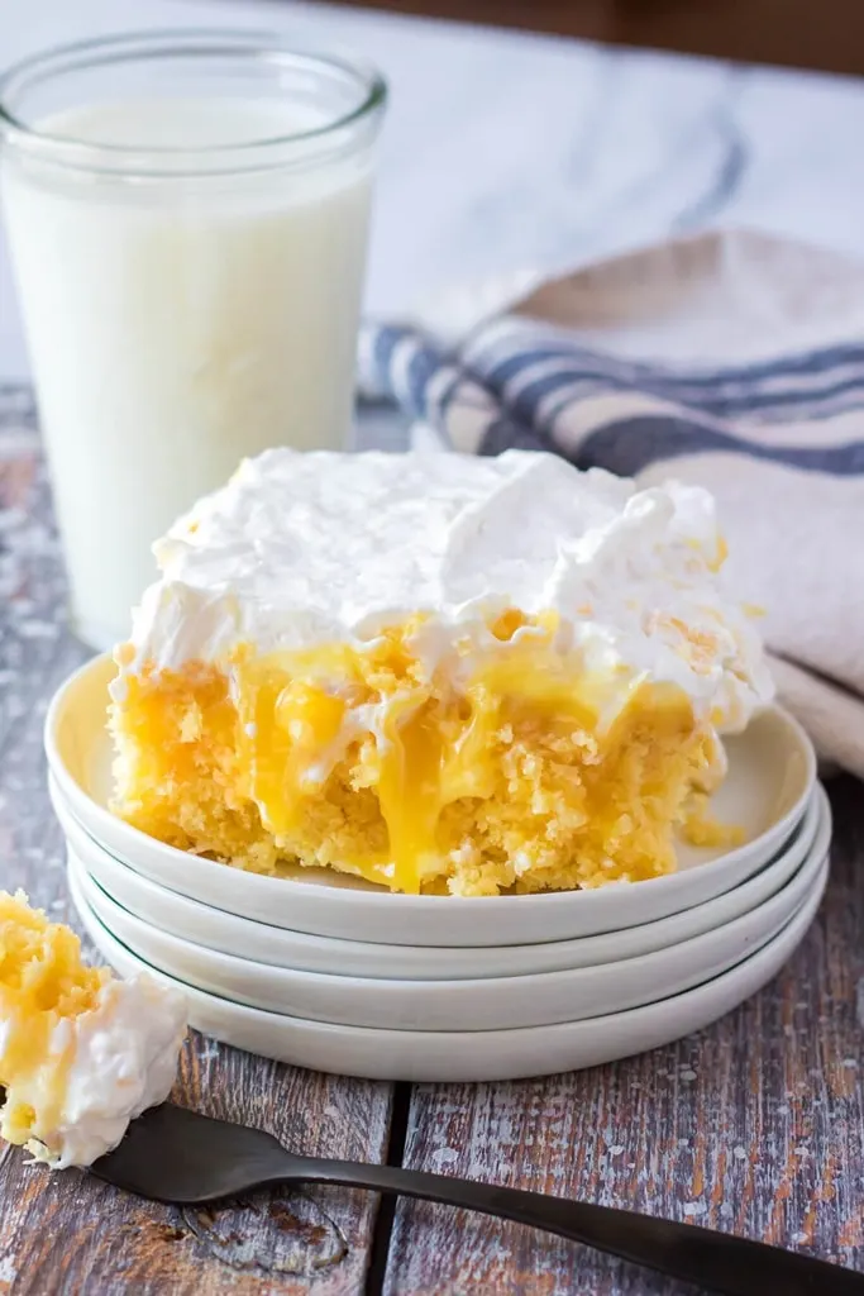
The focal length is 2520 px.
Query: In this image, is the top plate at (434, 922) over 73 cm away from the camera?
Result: no
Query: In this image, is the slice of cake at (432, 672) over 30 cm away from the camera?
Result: yes
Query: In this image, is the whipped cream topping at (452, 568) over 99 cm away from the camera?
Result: no
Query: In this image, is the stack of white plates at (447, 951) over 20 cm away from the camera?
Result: yes
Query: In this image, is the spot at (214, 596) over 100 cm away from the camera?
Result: no
